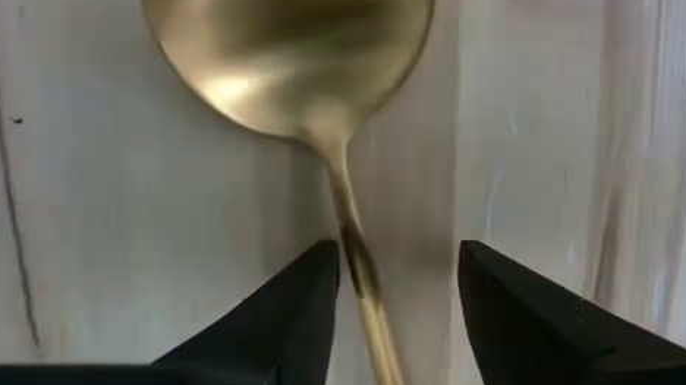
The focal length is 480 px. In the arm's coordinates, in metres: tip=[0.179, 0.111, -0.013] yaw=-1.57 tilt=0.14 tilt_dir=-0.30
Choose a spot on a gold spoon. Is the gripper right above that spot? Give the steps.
Gold spoon: pixel (288, 5)
Going straight down, the gripper lands at: (408, 263)
Offset right in the picture ≈ -0.024 m
Offset up in the picture ≈ 0.054 m
Picture right, in the arm's axes = (cos(yaw), sin(yaw)) = (cos(-1.57), sin(-1.57)) = (0.001, -1.000)
Picture up, in the arm's axes = (-sin(yaw), cos(yaw)) = (1.000, 0.001)
Move = offset right · picture right + offset up · picture up = -0.024 · (0.001, -1.000) + 0.054 · (1.000, 0.001) = (0.054, 0.024) m
New position = tip + move = (0.179, 0.111) + (0.054, 0.024) = (0.233, 0.135) m
Length of the move = √(0.054² + 0.024²) = 0.059 m
Lined up (within 0.02 m)? 0.059 ≥ 0.02, so no
